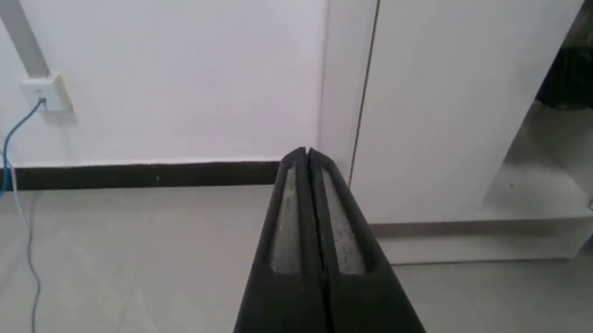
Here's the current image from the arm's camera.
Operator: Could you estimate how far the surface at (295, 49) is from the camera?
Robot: 60.3 cm.
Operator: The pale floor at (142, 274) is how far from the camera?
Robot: Somewhere near 59.2 cm.
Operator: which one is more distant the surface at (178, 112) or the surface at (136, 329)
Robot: The surface at (178, 112) is further away.
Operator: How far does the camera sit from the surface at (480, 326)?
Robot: About 56.5 cm.
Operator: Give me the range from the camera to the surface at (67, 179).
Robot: Estimated at 69.7 cm.
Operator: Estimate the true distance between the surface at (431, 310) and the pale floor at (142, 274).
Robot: Straight line: 46.8 cm.
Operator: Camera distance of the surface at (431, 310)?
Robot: It's about 58.0 cm away.
